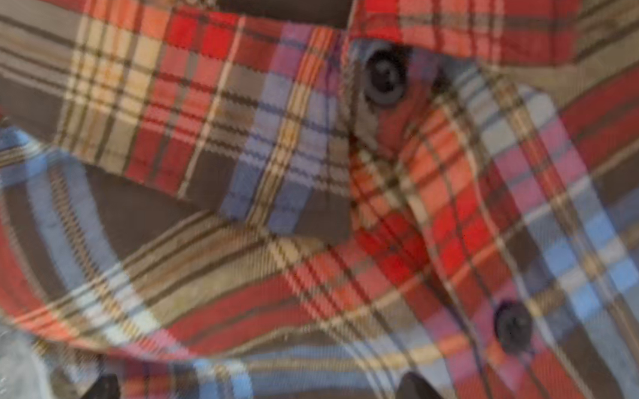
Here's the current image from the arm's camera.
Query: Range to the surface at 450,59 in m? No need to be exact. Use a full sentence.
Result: The estimated depth of the surface at 450,59 from the camera is 0.11 metres.
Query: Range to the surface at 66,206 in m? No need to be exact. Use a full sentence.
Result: The estimated depth of the surface at 66,206 from the camera is 0.11 metres.
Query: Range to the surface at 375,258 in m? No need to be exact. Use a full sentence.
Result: The estimated depth of the surface at 375,258 from the camera is 0.12 metres.
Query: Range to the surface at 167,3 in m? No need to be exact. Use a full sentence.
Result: The estimated depth of the surface at 167,3 from the camera is 0.10 metres.
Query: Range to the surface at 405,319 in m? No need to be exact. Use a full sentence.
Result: The estimated depth of the surface at 405,319 from the camera is 0.12 metres.
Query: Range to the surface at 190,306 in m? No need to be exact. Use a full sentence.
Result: The estimated depth of the surface at 190,306 from the camera is 0.12 metres.
